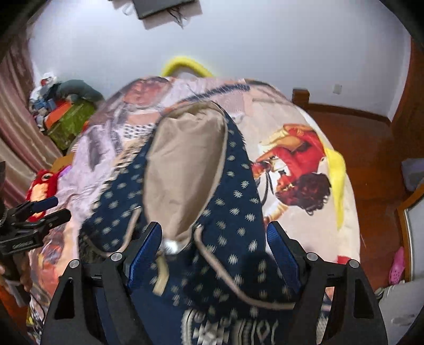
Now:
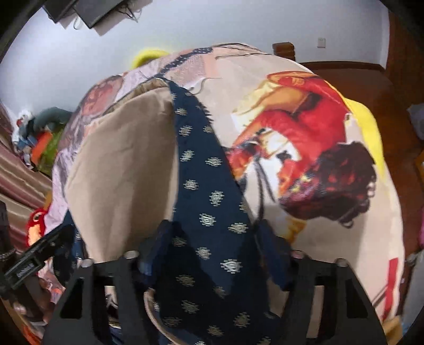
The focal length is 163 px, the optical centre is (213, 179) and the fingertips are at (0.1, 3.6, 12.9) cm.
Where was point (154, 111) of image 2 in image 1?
[216, 129]
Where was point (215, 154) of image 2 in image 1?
[246, 162]
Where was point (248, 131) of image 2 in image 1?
[265, 155]
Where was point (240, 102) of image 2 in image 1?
[264, 138]
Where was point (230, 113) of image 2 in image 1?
[257, 143]
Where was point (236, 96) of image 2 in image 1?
[262, 134]
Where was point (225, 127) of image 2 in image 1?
[253, 150]
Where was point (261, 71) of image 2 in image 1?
[280, 119]
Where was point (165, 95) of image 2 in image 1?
[220, 118]
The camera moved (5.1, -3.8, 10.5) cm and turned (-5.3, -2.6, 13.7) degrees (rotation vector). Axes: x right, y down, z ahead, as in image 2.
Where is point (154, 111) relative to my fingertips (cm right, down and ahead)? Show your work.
Match in image 1: (216, 129)
Lens distortion: too large to triangulate
Depth ≈ 13.8 cm
Right of the camera ≈ -5.6 cm
Down from the camera ≈ -6.4 cm
Offset = (right, down, depth) - fingertips = (-5.6, -6.4, 13.8) - (0.1, 3.6, 12.9) = (-5.7, -10.0, 0.9) cm
Between the fingers? no
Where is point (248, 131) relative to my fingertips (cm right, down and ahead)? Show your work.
Match in image 1: (265, 155)
Lens distortion: too large to triangulate
Depth ≈ 14.0 cm
Right of the camera ≈ 3.1 cm
Down from the camera ≈ -4.3 cm
Offset = (right, down, depth) - fingertips = (3.1, -4.3, 14.0) - (0.1, 3.6, 12.9) = (3.0, -7.9, 1.1) cm
Between the fingers? no
